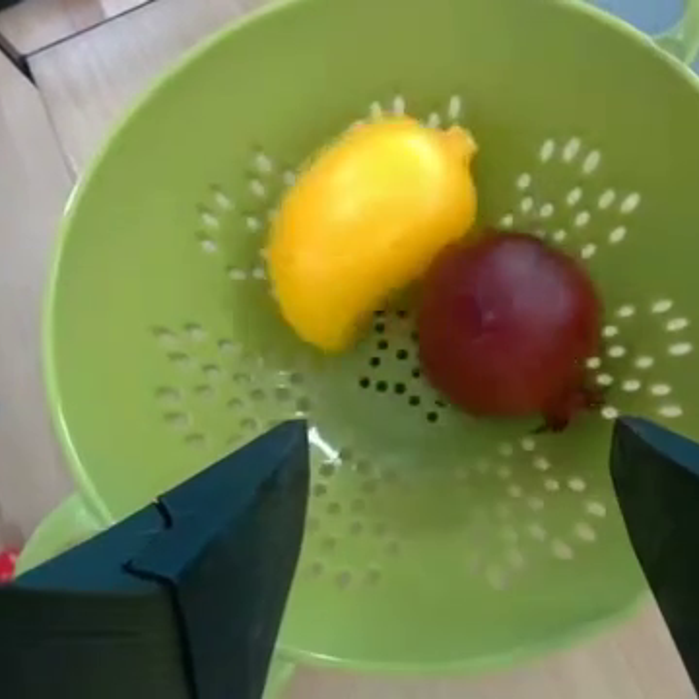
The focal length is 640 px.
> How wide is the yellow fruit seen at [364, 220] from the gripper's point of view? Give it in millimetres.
roughly 43 millimetres
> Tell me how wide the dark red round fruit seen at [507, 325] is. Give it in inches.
It's about 1.8 inches across.
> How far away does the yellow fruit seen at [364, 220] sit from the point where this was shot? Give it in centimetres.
Depth: 15.8 centimetres.
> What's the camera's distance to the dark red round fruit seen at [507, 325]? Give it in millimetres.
Estimated at 144 millimetres.
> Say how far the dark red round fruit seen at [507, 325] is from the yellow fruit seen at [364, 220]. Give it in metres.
roughly 0.045 metres
